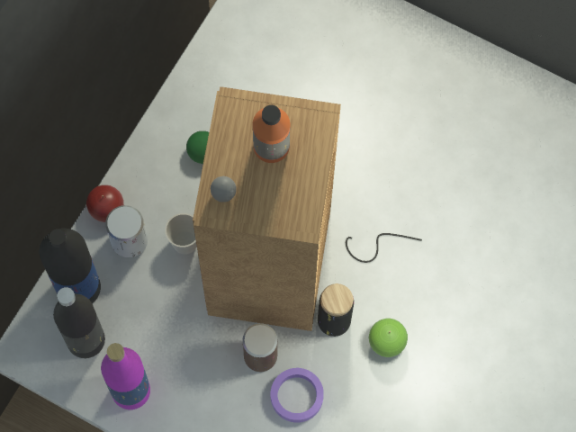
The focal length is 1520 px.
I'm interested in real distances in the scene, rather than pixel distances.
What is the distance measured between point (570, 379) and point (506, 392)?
0.129m

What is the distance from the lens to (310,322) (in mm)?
2936

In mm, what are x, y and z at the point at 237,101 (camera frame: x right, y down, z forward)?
(-86, -194, 2573)

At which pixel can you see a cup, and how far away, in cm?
[181,233], 305.4 cm

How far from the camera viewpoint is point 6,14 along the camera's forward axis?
2686mm

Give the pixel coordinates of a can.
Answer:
(126, 231)

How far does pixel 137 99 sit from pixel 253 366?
3.169 feet

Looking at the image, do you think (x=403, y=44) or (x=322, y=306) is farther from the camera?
(x=403, y=44)

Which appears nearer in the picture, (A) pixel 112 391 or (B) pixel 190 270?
(A) pixel 112 391

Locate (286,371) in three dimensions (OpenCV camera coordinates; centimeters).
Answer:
(-0.3, 30.0, 294.0)

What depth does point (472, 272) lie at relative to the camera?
9.958 feet

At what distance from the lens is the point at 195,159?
307.0 centimetres

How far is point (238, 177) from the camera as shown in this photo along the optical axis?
2526mm

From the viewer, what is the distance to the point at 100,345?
294.8cm

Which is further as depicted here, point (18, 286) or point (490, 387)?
point (18, 286)

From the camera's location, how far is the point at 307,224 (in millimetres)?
2499

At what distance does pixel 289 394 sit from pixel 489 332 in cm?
41.3

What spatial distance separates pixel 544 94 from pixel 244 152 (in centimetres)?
88.5

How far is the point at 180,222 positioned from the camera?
9.905 feet
